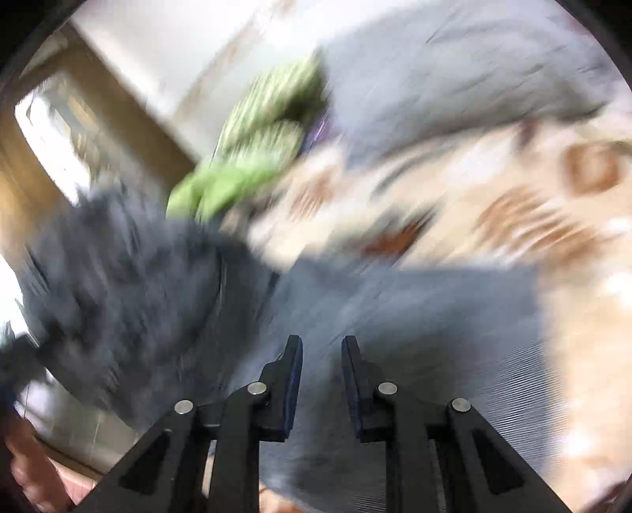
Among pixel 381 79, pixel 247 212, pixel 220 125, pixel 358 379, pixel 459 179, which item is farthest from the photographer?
pixel 220 125

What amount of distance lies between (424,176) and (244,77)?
2.983 feet

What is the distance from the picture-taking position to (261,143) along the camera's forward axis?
55.0 cm

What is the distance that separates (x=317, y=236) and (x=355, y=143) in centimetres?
20.9

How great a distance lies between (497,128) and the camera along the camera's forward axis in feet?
0.848

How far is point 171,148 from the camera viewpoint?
0.920 metres

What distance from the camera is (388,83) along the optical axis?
0.308 m

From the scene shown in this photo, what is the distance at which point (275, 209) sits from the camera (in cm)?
50.7

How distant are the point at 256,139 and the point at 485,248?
59.4 cm

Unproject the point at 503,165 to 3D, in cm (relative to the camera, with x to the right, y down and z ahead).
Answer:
(23.5, -14.5, 22.1)

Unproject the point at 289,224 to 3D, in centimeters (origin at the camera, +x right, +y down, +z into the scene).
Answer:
(-5.4, -9.6, 42.1)

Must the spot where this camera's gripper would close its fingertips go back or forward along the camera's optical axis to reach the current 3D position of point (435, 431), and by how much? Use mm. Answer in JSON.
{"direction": "back", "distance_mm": 69}

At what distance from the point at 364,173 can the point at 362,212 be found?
12.7 centimetres

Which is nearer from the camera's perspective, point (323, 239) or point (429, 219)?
point (429, 219)

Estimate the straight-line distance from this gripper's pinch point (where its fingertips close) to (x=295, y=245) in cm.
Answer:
25.3

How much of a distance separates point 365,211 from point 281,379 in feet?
0.928

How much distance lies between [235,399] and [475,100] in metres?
0.449

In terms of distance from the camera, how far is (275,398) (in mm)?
75

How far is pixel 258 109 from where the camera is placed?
0.496 m

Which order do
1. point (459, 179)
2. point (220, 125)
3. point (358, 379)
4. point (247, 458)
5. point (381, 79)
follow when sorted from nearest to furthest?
point (247, 458)
point (358, 379)
point (459, 179)
point (381, 79)
point (220, 125)

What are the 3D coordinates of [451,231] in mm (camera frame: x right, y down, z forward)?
(132, -48, 217)

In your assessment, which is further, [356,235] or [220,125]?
[220,125]

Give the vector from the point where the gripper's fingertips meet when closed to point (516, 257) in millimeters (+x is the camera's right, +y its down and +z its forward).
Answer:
(165, -54, 27)

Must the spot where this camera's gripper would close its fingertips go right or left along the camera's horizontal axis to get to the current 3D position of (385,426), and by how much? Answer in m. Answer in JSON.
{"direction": "right", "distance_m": 0.019}

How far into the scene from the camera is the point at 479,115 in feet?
0.853

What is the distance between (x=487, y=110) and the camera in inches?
9.69

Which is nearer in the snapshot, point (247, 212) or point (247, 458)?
point (247, 458)
